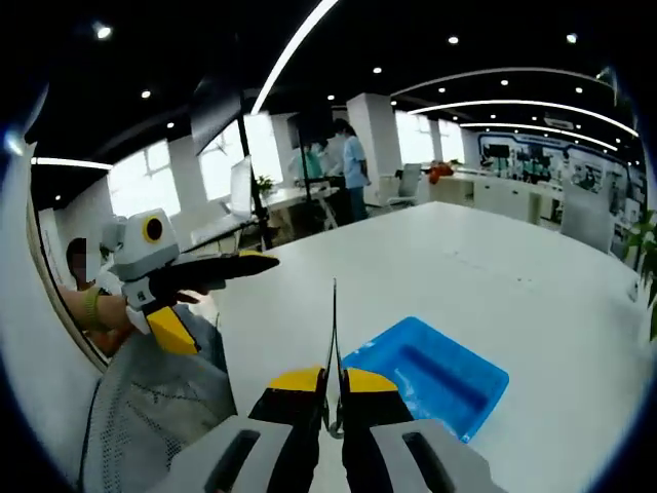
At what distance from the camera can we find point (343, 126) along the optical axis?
6.685ft

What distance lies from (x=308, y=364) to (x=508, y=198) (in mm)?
2575

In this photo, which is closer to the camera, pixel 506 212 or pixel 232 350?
pixel 232 350

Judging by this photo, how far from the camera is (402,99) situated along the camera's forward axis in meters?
3.362

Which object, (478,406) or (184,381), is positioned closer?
(478,406)

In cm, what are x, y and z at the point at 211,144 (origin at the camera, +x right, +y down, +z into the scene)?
(-222.3, -221.2, 315.5)

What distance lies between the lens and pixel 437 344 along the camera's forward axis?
0.237m

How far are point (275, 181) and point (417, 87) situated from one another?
3.440m

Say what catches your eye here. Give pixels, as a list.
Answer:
- tweezers [334,319]

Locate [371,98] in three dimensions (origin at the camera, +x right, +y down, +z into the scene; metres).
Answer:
(0.700, -2.881, 2.939)

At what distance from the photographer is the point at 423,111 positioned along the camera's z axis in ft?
13.710

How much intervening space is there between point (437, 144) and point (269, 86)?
466.4cm

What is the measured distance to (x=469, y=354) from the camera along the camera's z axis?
0.196 m

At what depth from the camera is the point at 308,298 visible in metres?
0.452

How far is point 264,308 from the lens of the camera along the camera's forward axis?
439 mm

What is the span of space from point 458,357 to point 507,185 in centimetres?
250.8

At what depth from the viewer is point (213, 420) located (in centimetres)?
18.9

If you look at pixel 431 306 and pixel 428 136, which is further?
pixel 428 136
